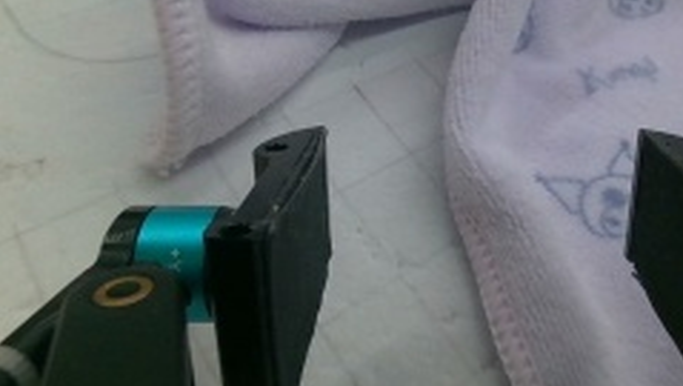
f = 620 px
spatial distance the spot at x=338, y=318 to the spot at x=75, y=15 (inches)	4.1
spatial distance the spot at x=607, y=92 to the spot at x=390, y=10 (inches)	2.3
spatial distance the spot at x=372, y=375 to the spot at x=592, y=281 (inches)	1.7
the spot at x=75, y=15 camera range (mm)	162
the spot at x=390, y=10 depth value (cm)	15.3
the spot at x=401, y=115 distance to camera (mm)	150
